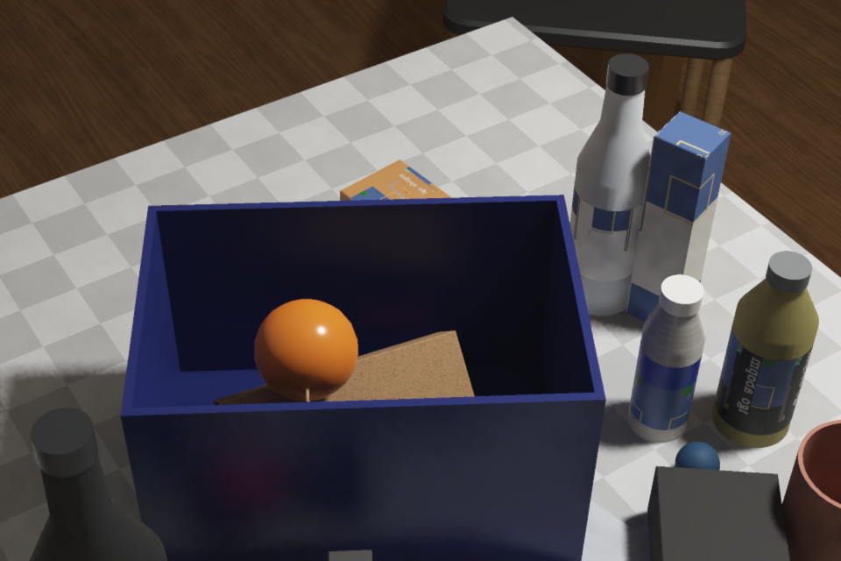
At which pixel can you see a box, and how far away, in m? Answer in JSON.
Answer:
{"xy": [676, 208], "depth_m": 1.077}

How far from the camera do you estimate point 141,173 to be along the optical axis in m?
1.306

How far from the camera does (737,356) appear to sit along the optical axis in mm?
1027

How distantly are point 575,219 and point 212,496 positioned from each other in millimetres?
384

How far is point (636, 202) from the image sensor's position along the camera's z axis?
3.597 feet

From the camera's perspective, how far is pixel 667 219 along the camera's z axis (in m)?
1.090

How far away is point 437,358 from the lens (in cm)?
100.0

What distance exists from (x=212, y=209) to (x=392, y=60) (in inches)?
19.27

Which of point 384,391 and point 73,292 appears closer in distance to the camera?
point 384,391

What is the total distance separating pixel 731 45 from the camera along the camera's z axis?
199.1 cm

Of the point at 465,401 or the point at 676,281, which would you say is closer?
the point at 465,401

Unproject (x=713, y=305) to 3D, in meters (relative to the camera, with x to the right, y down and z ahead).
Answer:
(0.248, 0.021, 1.186)

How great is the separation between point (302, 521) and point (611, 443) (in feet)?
0.866

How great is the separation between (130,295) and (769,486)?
54.6 centimetres

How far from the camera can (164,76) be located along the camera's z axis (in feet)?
8.872

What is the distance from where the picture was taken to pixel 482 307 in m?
1.086

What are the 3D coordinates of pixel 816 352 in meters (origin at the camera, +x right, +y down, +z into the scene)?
(0.323, 0.059, 1.147)

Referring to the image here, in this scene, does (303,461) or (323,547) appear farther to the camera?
(323,547)
